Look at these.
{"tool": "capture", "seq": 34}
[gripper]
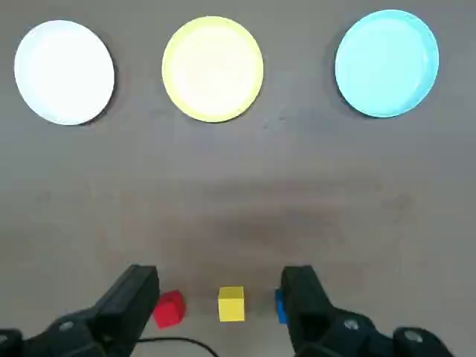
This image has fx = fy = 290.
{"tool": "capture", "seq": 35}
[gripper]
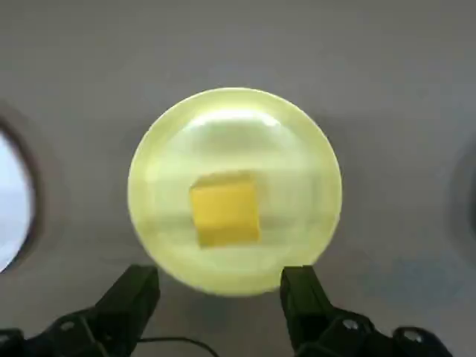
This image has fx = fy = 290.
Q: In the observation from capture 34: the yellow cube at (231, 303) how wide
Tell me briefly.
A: A grasp on the yellow cube at (231, 303) requires a jaw opening of about 5.3 centimeters.
